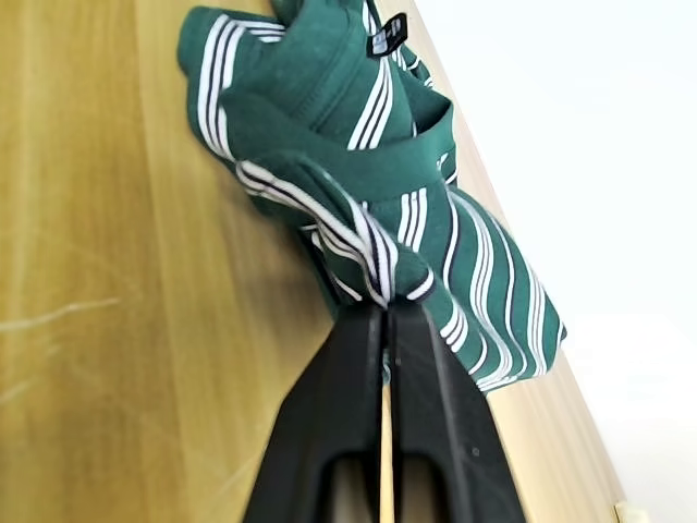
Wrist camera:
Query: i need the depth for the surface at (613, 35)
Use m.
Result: 0.528m
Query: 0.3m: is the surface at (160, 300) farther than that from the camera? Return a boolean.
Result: False
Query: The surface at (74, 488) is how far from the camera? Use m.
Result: 0.085m
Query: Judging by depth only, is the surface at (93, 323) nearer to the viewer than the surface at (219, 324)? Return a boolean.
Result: True
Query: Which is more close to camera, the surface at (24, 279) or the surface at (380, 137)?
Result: The surface at (24, 279)
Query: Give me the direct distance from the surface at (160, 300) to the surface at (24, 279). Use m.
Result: 0.035m
